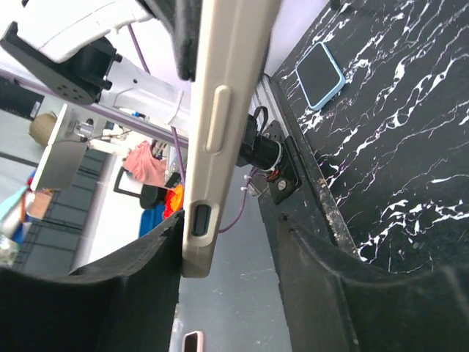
- gap fingertips the beige case located at (237, 26) (cm): 11
